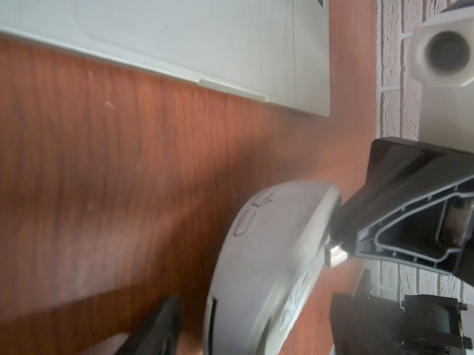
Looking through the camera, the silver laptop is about 106 mm away.
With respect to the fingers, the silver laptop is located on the left.
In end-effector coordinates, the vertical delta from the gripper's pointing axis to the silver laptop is 96 mm up.
